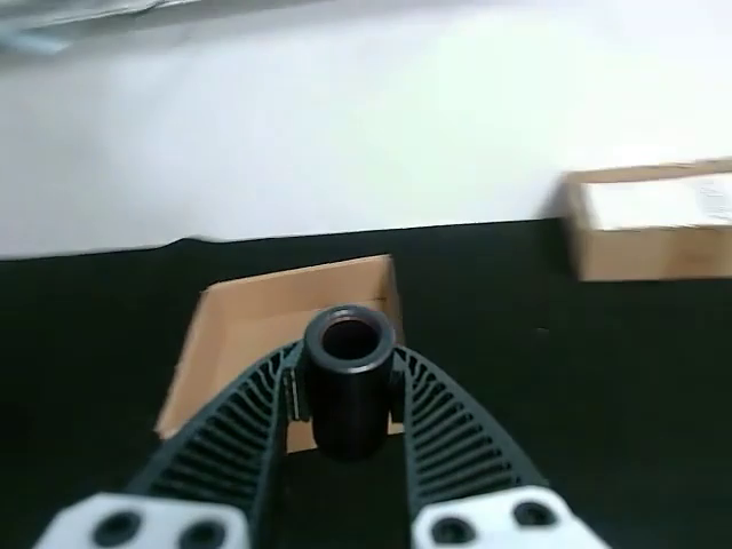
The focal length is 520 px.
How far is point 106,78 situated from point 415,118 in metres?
0.285

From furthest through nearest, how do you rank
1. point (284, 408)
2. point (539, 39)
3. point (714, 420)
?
point (539, 39) → point (714, 420) → point (284, 408)

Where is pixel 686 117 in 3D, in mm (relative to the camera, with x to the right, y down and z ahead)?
(281, -129, 448)

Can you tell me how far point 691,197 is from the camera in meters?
0.454

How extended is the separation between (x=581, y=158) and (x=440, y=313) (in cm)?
19.9

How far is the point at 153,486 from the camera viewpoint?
0.081 metres

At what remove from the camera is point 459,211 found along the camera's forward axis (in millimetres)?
521

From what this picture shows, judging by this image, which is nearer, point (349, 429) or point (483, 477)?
point (483, 477)

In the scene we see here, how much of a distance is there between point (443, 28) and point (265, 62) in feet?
0.504

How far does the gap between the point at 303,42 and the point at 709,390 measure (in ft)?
1.301

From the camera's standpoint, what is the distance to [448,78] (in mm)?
447

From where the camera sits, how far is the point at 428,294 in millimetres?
450

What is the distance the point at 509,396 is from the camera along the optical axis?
0.349m

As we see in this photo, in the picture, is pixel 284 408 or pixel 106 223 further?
pixel 106 223

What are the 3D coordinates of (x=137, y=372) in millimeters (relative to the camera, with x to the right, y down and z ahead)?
(-183, 87, 429)

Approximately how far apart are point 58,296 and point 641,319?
0.548 m

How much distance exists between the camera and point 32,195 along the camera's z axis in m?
0.564

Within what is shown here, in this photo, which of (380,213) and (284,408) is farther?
(380,213)

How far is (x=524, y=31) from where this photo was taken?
0.419 meters

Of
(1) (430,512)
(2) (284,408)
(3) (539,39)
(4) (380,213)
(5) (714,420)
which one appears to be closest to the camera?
(1) (430,512)

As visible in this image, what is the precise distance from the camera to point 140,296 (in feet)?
1.704

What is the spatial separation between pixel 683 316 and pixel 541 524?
37.5 centimetres

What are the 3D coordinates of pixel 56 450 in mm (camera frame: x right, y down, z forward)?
(-219, 132, 375)
